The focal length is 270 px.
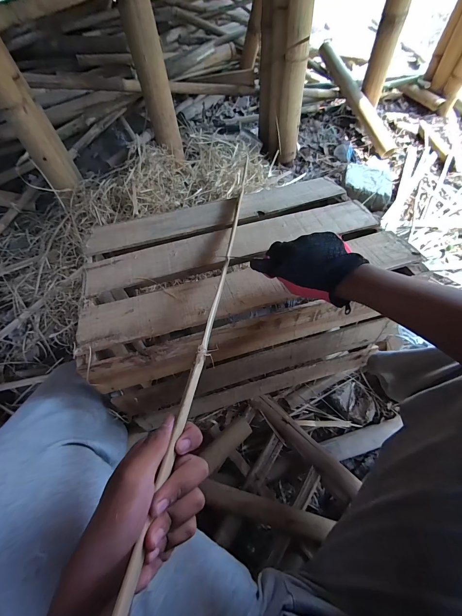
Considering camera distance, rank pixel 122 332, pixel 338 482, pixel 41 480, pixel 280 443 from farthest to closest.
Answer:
pixel 280 443
pixel 338 482
pixel 122 332
pixel 41 480

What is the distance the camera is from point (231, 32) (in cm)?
140.5

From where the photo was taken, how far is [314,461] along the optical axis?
606 mm

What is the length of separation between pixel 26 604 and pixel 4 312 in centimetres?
92.2

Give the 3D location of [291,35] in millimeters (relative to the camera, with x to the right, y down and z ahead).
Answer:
(210, -939, 940)

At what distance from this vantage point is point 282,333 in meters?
0.487

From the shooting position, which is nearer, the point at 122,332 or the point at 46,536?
the point at 46,536

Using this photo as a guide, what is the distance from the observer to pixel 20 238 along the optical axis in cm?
113.8

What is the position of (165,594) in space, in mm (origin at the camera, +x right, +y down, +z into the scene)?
(-70, 305, 290)

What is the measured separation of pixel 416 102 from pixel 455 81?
0.671 ft

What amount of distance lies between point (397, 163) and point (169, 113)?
1.082 meters

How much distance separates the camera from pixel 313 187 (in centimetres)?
64.8

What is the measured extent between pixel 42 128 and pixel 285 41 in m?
0.921

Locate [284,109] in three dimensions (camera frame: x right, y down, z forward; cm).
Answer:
(22.4, -83.0, 114.0)

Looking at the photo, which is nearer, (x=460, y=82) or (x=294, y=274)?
(x=294, y=274)

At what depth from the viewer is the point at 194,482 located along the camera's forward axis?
0.762 ft

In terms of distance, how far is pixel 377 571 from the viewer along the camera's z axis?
32.5cm

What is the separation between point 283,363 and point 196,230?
340 mm

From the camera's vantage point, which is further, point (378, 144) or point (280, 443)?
point (378, 144)

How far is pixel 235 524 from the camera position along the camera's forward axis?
0.556m

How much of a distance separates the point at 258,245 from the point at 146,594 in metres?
0.509

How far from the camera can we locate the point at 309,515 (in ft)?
1.794

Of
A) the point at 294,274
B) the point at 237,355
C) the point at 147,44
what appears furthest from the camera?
the point at 147,44
